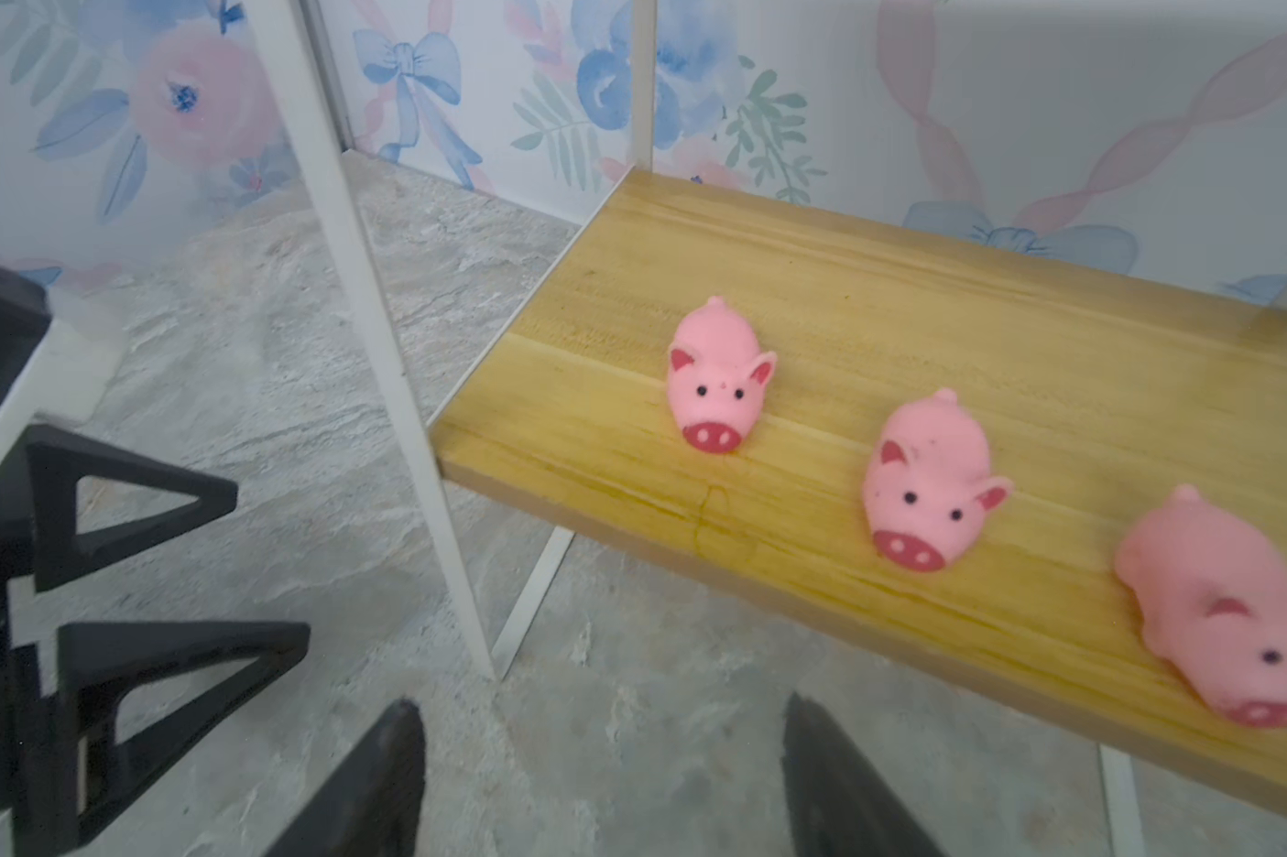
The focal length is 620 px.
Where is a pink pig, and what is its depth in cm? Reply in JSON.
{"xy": [1232, 622], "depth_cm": 13.5}
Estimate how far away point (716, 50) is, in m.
0.474
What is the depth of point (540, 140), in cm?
60.4
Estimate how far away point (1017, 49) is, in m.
0.380
